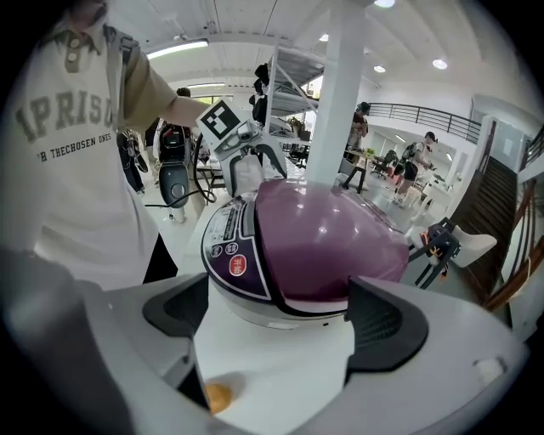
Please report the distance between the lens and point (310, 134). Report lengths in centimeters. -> approx. 131.2 centimeters
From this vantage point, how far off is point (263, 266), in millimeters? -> approx. 121 millimeters
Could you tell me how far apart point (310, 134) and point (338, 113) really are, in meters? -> approx. 0.526 meters
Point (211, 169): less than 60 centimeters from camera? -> no
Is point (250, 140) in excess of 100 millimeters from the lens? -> yes
